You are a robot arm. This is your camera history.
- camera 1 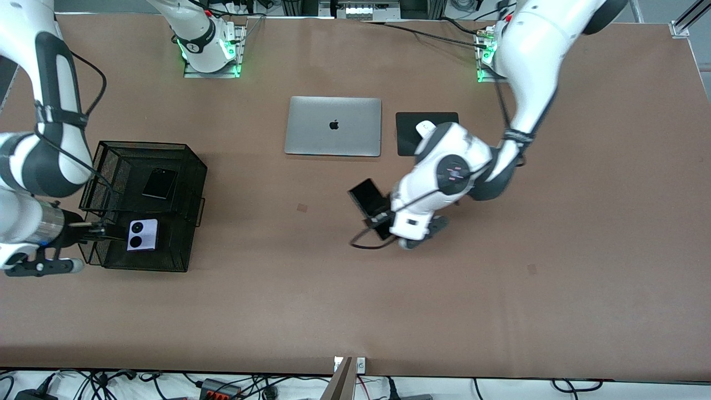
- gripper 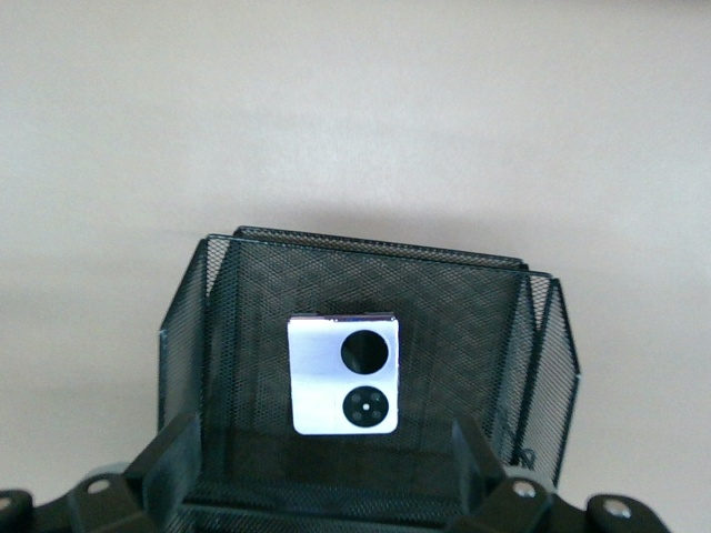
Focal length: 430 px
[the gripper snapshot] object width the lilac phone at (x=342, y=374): 7 cm
